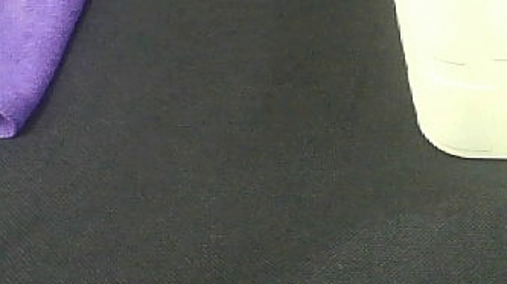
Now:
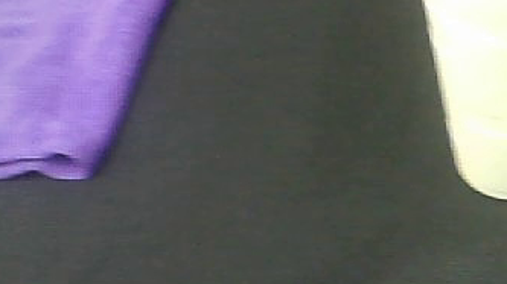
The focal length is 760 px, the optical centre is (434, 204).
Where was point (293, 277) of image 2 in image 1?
[237, 239]
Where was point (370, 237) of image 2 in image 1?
[322, 197]
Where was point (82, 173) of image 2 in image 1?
[10, 131]
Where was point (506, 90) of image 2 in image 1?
[463, 31]
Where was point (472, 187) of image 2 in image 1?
[433, 144]
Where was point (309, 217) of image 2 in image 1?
[257, 177]
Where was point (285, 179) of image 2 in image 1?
[231, 137]
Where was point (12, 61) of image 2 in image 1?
out of view
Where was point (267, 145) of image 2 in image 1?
[212, 101]
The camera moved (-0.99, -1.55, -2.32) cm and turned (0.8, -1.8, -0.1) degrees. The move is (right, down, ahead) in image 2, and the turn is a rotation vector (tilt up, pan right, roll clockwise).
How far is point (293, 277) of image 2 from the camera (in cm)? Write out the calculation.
Same point in image 1: (237, 239)
Lens distortion: small
Without the rotation = (237, 239) rotated by (-0.8, 1.8, 0.1) degrees = (262, 249)
Disparity in x = 262 - 293 = -31 px
Pixels from centre = 262 - 434 = -172 px
Depth = (focal length * move right - pixels from centre * move ahead) / disparity = (760 * (-0.99) - (-172) * (-2.32)) / (-31) = (-752.4 - 399.04) / (-31) = -1151.44 / (-31) = 37.1 cm
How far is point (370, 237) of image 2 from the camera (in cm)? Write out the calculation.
Same point in image 1: (322, 197)
Lens distortion: small
Without the rotation = (322, 197) rotated by (-0.8, 1.8, 0.1) degrees = (346, 207)
Disparity in y = 207 - 237 = -30 px
Pixels from centre = 207 - 204 = 3 px
Depth = (focal length * move down - pixels from centre * move ahead) / disparity = (760 * (-1.55) - 3 * (-2.32)) / (-30) = (-1178 - (-6.96)) / (-30) = -1171.04 / (-30) = 39.0 cm
